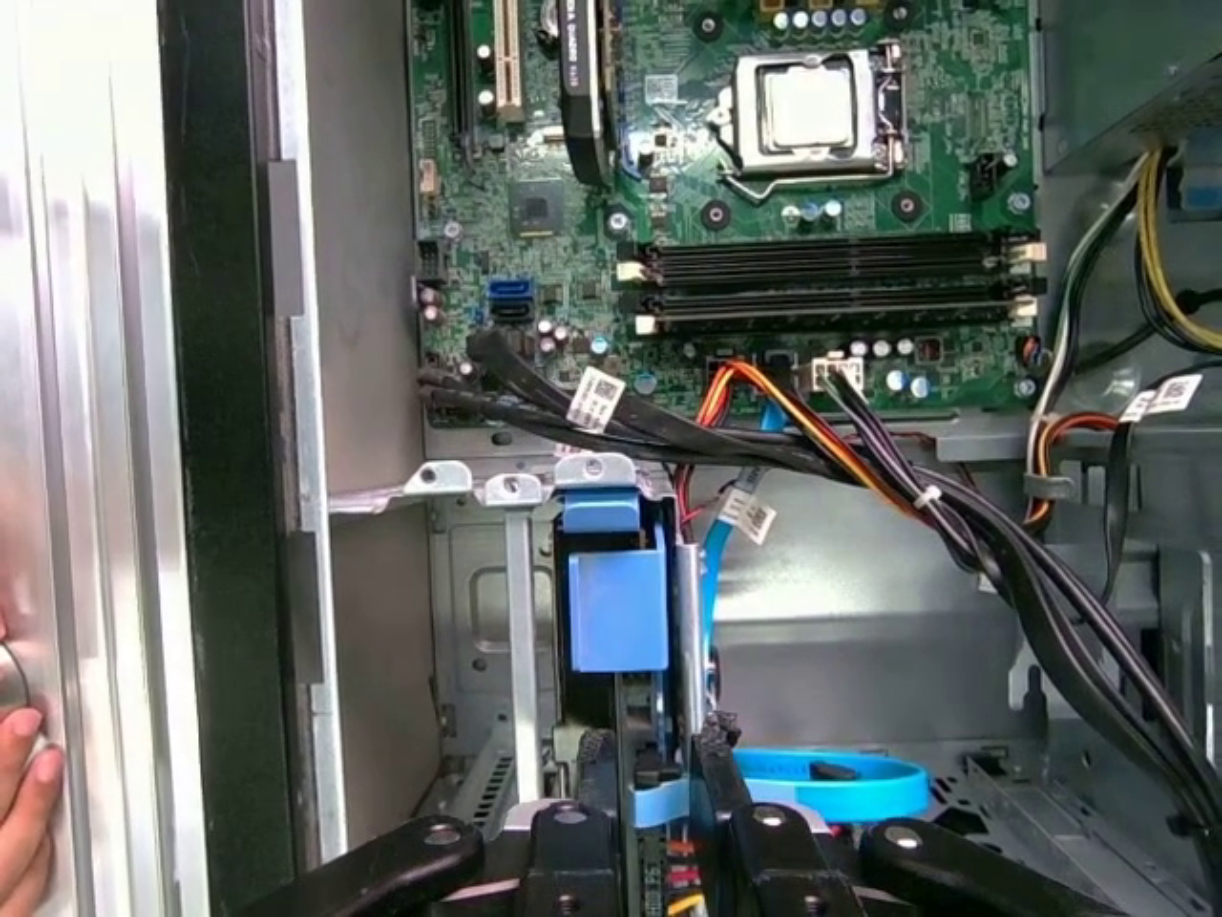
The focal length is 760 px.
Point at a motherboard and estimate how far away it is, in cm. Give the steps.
Position in the image: (669, 190)
Edge pixels: (417, 206), (1033, 206)
Size in the image = 1033 - 417 = 616 px
True size ≈ 24.3 cm
Depth = focal length × true size / size in the image = 760 × 24.3 / 616 = 30.0 cm
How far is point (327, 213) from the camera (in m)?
0.210
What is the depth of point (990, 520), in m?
0.237
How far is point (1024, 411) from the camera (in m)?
0.304
